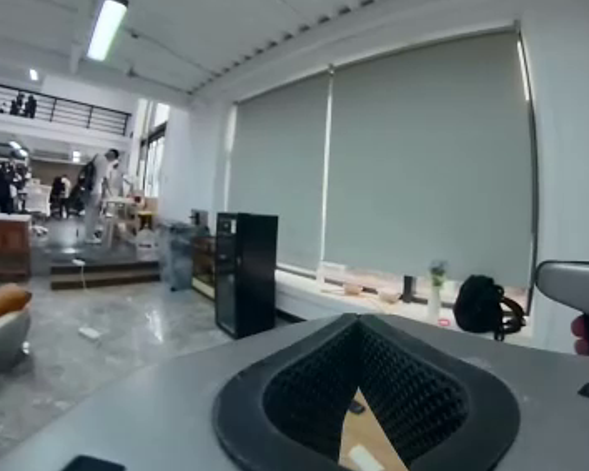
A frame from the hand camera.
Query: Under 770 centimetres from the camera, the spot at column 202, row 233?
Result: Yes
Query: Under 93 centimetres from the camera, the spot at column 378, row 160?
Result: No
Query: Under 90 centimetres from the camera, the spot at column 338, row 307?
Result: No
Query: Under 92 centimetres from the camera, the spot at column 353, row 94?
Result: No
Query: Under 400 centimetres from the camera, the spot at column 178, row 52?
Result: Yes
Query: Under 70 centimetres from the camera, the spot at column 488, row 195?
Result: No
